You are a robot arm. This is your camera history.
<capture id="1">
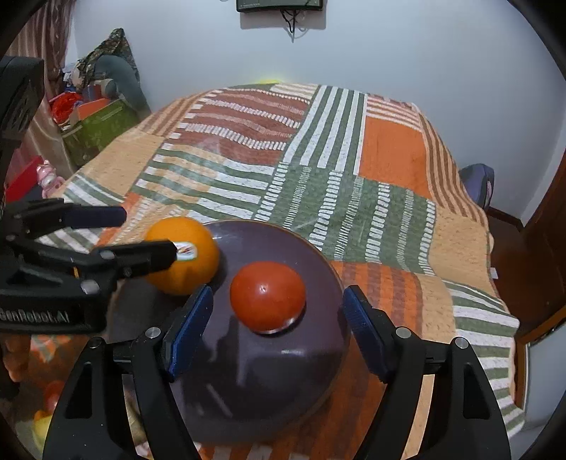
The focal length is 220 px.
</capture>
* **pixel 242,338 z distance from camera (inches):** 6
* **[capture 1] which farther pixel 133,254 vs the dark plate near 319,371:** dark plate near 319,371
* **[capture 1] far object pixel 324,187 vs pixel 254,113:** pixel 254,113
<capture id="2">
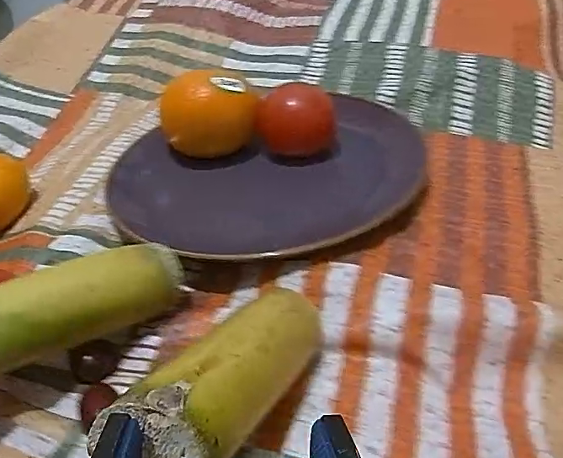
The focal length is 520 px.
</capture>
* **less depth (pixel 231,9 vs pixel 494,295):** pixel 494,295
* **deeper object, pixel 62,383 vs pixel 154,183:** pixel 154,183
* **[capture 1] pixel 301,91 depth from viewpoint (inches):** 15
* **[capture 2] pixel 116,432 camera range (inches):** 4
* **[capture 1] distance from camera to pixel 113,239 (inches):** 9
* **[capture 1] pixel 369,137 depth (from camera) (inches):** 12
